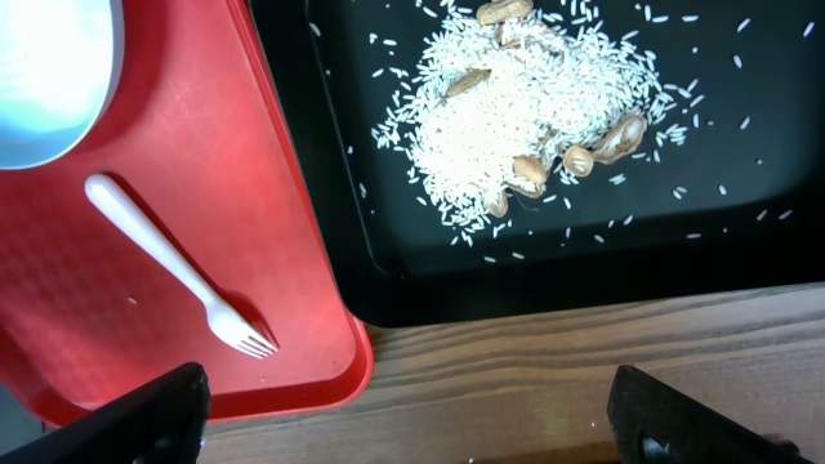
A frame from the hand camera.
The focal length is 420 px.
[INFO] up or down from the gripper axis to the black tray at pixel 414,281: down
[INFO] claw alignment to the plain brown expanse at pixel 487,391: right 5.4 cm and down 14.9 cm
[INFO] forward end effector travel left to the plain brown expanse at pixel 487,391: 14.5 cm
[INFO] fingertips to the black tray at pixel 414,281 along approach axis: 14.8 cm
